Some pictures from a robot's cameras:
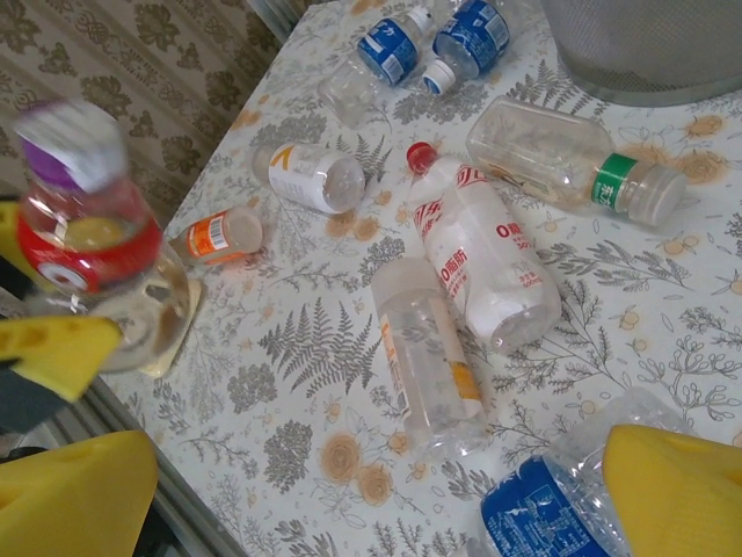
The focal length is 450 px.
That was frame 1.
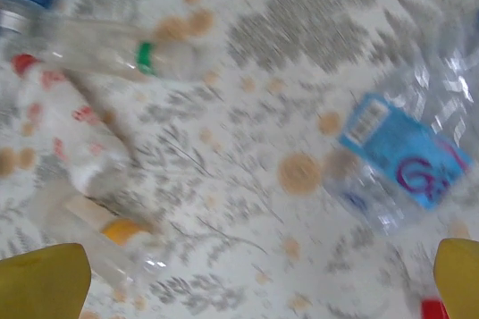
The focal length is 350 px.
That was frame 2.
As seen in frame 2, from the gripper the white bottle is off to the left.
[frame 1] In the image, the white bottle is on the right.
